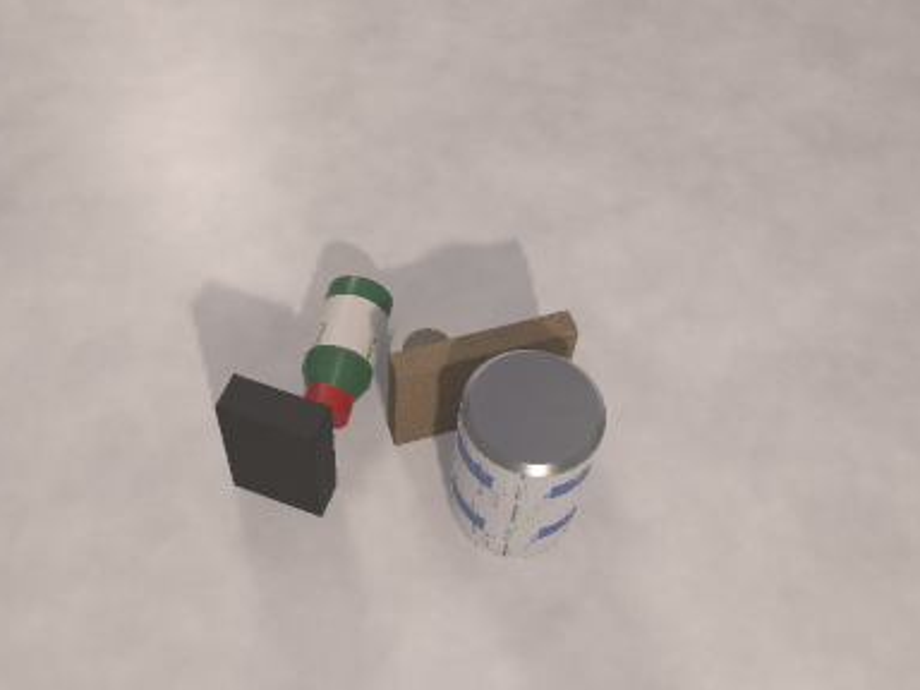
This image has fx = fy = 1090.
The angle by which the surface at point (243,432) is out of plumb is 0 degrees.
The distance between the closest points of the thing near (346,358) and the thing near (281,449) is 2.8cm.
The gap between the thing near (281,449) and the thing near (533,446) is 6.6cm.
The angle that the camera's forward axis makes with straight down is 34 degrees.
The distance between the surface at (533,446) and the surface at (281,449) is 13.5cm.
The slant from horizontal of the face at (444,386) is 90 degrees.
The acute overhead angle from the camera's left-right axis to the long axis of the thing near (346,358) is 79 degrees.
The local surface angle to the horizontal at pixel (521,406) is 0 degrees.
